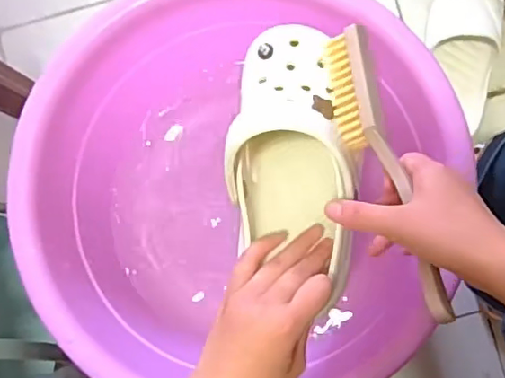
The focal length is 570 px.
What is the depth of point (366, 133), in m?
0.403
